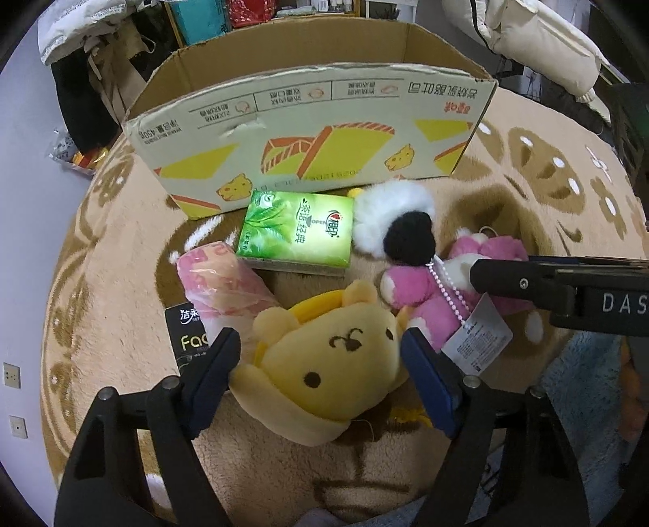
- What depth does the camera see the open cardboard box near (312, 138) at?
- 5.6 in, roughly.
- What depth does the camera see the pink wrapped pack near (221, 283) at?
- 5.8 in, roughly.
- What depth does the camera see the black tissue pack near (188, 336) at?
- 5.5 in, roughly.
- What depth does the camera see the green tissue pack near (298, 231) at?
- 6.3 in, roughly.
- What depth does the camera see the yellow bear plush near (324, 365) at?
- 3.8 in, roughly.
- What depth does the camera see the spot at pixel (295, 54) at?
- 7.4 in, roughly.
